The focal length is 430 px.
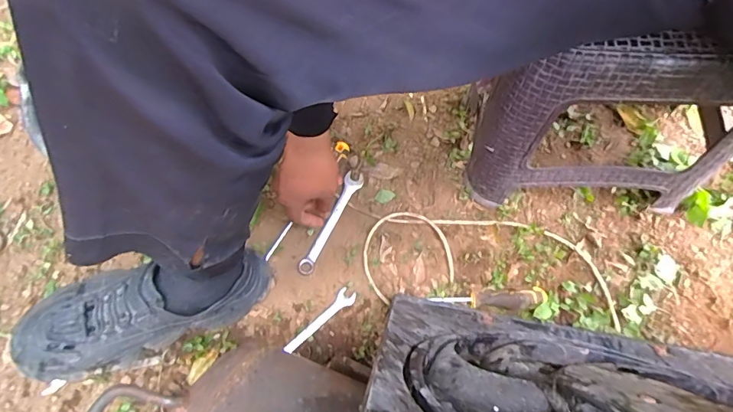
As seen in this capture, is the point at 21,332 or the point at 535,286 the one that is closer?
the point at 21,332

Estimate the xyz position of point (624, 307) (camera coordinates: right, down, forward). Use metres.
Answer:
(0.348, 0.137, 0.580)

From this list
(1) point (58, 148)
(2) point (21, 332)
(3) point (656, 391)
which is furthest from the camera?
(2) point (21, 332)

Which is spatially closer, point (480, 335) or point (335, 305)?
point (480, 335)

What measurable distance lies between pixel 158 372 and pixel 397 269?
1.153ft

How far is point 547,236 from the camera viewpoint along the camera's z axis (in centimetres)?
61.6

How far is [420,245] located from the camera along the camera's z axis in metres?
0.640

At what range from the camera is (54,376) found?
0.492 metres

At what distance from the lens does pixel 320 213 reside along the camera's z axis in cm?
60.7

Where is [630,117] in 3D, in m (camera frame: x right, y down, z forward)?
(0.415, -0.139, 0.676)

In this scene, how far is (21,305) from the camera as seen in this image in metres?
0.602

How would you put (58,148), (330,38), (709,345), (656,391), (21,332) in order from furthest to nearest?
1. (709,345)
2. (21,332)
3. (656,391)
4. (58,148)
5. (330,38)

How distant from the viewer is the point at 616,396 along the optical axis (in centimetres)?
34.5

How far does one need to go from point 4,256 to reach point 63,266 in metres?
0.088

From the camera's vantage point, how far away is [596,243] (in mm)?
615

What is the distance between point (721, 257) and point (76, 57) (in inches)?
30.03

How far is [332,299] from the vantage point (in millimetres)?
613

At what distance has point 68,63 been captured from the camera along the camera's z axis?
227mm

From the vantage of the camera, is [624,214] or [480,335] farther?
[624,214]

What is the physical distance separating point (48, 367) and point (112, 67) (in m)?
0.428

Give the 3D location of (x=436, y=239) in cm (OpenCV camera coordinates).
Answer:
(10.4, 5.0, 64.0)

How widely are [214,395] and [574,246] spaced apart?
50.8 cm

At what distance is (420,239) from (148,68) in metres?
0.482
